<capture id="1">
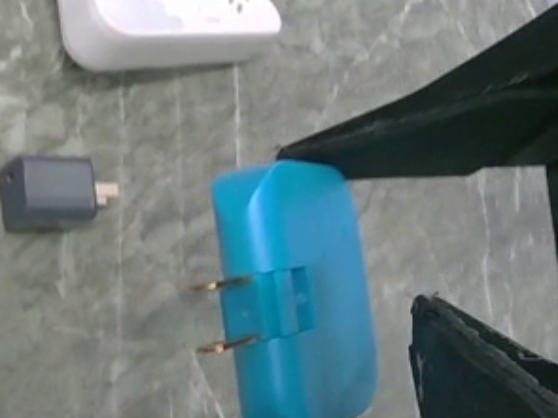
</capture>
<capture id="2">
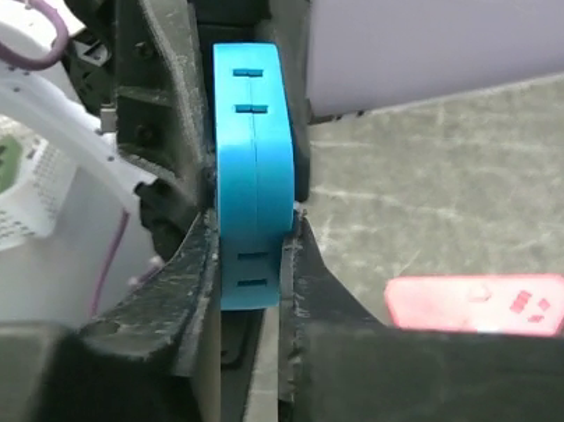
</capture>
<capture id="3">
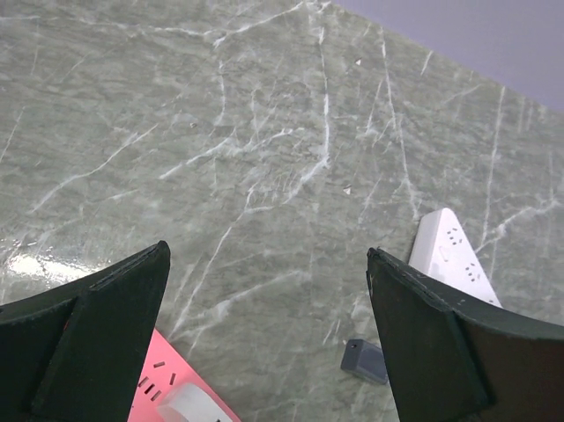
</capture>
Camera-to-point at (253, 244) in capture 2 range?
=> 127 mm from the camera.
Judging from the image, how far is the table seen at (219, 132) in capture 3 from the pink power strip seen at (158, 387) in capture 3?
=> About 236 mm.
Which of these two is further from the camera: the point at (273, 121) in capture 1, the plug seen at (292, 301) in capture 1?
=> The point at (273, 121) in capture 1 is more distant.
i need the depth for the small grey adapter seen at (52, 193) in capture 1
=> Approximately 306 mm.
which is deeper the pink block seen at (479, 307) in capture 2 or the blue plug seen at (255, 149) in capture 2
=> The farther one is the pink block.
